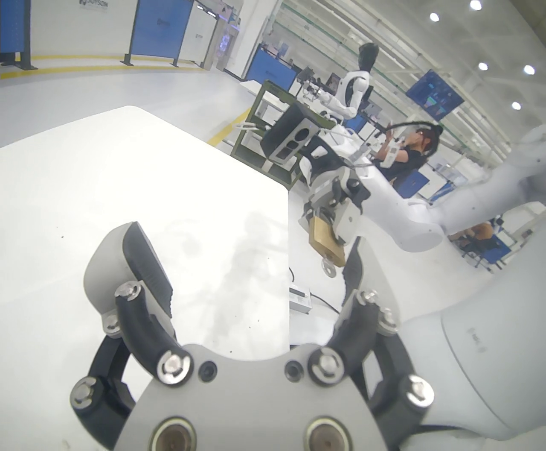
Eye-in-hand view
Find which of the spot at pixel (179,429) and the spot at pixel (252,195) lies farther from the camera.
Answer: spot at pixel (252,195)
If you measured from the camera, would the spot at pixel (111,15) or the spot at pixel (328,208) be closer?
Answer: spot at pixel (328,208)
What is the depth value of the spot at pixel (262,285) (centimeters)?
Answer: 39.5
